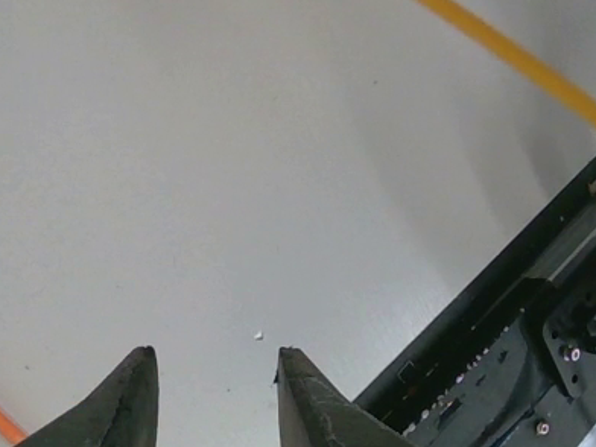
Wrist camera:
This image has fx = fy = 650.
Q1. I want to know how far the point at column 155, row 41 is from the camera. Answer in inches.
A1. 12.0

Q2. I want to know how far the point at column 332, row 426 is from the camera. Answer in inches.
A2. 3.7

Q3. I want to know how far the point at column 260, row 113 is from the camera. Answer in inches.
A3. 13.3

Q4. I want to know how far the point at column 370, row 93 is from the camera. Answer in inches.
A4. 14.7

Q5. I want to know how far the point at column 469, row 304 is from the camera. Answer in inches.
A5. 17.2

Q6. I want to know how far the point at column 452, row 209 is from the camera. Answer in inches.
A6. 16.2

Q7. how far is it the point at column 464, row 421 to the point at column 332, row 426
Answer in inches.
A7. 13.8

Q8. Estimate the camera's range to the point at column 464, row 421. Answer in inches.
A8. 16.4

